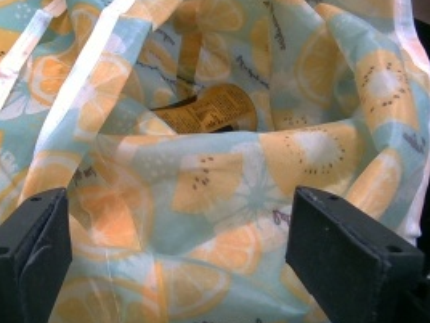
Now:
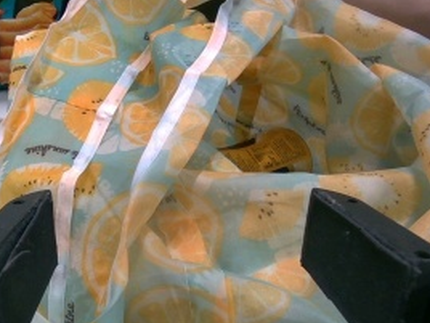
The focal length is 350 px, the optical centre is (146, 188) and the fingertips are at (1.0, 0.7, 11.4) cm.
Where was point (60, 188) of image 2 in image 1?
out of view
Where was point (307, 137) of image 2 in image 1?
[250, 92]
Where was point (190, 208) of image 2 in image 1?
[114, 181]
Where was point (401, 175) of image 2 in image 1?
[345, 129]
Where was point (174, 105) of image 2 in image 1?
[86, 53]
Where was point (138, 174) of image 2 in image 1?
[41, 141]
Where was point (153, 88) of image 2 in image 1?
[70, 36]
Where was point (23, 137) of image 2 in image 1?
out of view
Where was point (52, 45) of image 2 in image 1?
out of view
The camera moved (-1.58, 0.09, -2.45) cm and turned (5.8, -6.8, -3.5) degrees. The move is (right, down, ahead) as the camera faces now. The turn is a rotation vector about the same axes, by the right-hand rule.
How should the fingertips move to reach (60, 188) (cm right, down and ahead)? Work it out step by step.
Match in image 1: out of view, so can't triangulate
Depth by eye ≈ 15.1 cm
Right of the camera = (x - centre x) × depth / focal length = (60 - 146) × 15.1 / 350 = -3.7 cm
Down from the camera = (y - centre y) × depth / focal length = (188 - 188) × 15.1 / 350 = 0.0 cm
From the fingertips = (right, down, depth) - fingertips = (-3.7, 0.0, 15.1) - (1.0, 0.7, 11.4) = (-4.7, -0.7, 3.7) cm
Between the fingers? no
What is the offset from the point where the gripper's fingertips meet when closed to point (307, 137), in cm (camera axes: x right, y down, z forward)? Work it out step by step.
Match in image 1: (250, 92)
Lens distortion: small
With the camera's turn undone = (250, 92) rotated by (-5.8, 6.8, 3.5) degrees = (299, 134)
Shift in x = 299 - 307 = -8 px, too small to triangulate
Depth by eye ≈ 23.9 cm
Right of the camera = (x - centre x) × depth / focal length = (307 - 146) × 23.9 / 350 = 11.0 cm
Down from the camera = (y - centre y) × depth / focal length = (137 - 188) × 23.9 / 350 = -3.5 cm
From the fingertips = (right, down, depth) - fingertips = (11.0, -3.5, 23.9) - (1.0, 0.7, 11.4) = (10.0, -4.2, 12.5) cm
Between the fingers? no
